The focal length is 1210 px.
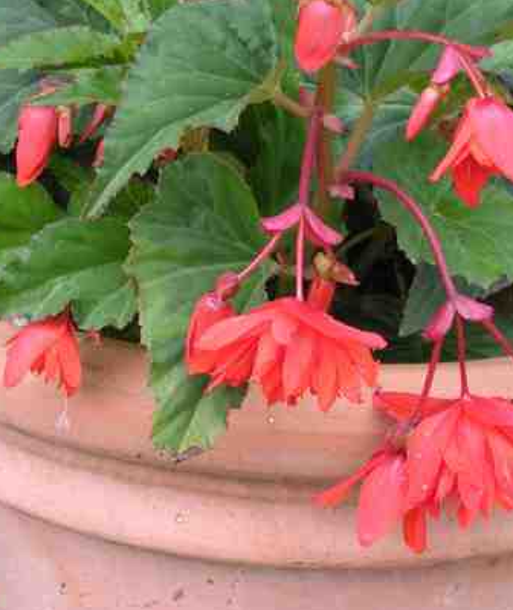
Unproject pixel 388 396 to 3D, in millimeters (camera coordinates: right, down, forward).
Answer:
(64, 44, 587)

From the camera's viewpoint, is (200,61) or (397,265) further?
(397,265)

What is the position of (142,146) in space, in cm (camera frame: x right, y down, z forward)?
(-5, -7, 54)

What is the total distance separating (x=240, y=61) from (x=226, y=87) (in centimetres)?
2

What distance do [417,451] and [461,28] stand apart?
9.4 inches

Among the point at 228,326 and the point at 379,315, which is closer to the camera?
the point at 228,326

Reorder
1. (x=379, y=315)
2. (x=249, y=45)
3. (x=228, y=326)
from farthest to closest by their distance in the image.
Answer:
1. (x=379, y=315)
2. (x=249, y=45)
3. (x=228, y=326)

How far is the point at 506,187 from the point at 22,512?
358 millimetres

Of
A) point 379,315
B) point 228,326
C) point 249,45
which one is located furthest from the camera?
point 379,315

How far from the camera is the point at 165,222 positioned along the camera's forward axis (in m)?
0.61

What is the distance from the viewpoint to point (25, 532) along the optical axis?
78 centimetres

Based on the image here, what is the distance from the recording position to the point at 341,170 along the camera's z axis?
61cm

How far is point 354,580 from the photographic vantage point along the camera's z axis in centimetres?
70

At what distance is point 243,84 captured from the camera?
58 cm

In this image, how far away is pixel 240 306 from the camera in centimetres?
60

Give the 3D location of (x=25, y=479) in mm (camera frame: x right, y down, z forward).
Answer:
(-136, 102, 719)

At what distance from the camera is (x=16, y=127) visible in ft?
2.44

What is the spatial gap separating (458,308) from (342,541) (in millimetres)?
188

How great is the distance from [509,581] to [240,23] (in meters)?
0.38

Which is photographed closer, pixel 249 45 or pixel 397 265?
pixel 249 45

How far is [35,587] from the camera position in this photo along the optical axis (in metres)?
0.80

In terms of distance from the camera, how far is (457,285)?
2.27ft

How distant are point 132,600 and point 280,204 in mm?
257
